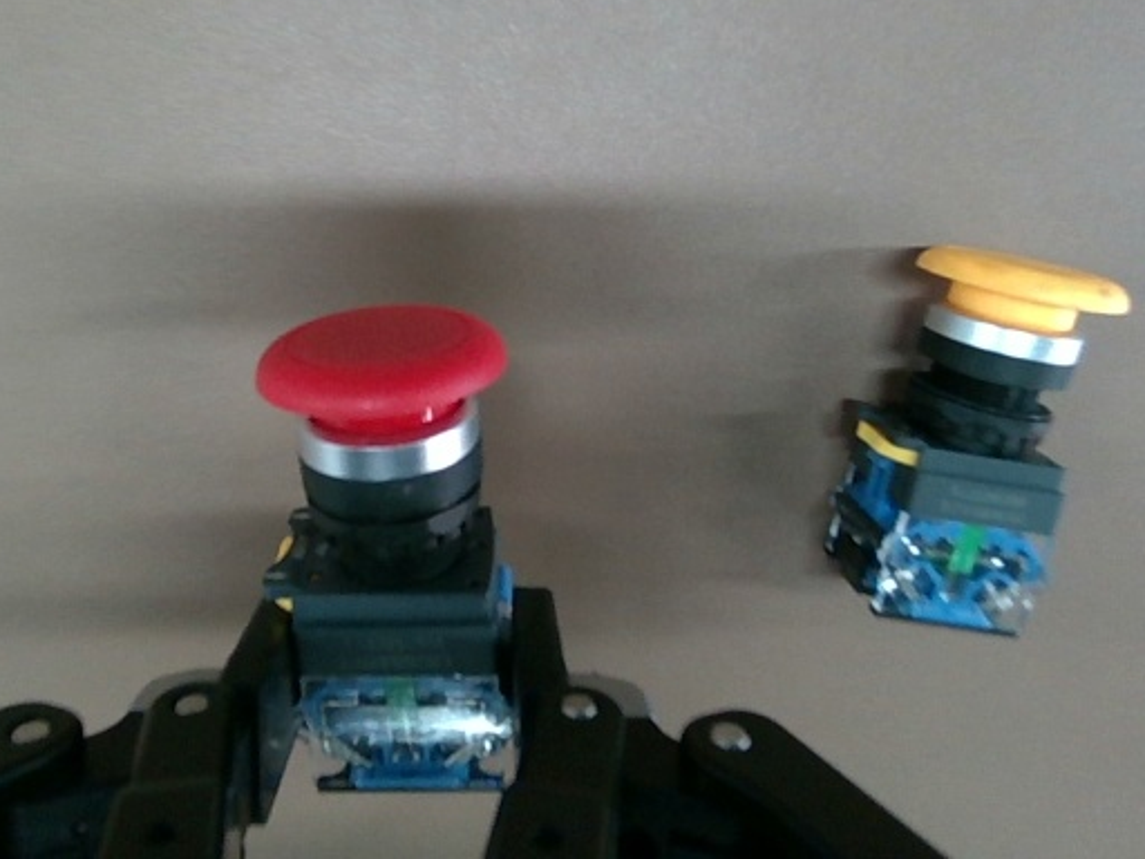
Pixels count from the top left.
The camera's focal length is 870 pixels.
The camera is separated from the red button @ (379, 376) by 12.7 cm.
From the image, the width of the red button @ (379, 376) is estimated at 3.7 cm.
